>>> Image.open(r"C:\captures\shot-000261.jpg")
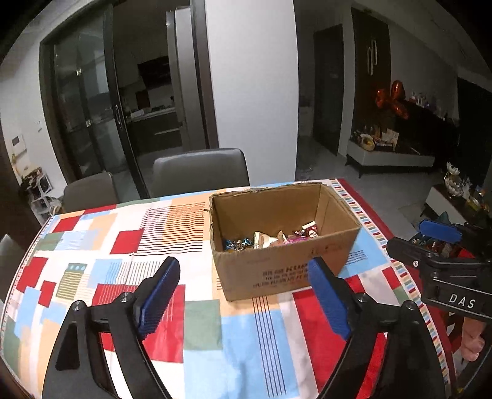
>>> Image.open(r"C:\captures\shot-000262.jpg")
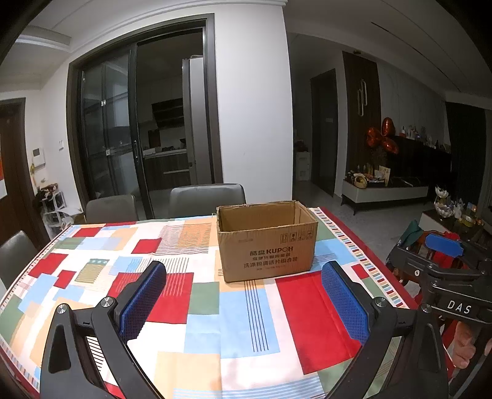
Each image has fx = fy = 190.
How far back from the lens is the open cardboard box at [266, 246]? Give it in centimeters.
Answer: 41.8 cm or so.
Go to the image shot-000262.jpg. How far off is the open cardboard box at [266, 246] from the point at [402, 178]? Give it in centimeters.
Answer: Looks like 330.7 cm.
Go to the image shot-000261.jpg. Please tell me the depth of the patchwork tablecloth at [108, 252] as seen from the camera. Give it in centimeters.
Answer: Close to 44.0 cm.
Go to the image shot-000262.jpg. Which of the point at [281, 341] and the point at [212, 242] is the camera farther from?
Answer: The farther one is the point at [212, 242].
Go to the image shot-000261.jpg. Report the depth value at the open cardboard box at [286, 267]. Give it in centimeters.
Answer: 27.7 cm from the camera.
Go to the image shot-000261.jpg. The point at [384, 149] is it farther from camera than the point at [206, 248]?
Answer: yes
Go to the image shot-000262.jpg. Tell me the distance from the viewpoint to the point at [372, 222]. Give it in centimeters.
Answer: 202.1 cm.
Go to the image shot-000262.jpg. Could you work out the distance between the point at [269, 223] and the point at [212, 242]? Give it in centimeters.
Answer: It comes to 20.9 cm.
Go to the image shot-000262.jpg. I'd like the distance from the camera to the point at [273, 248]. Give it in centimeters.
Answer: 42.4 cm.
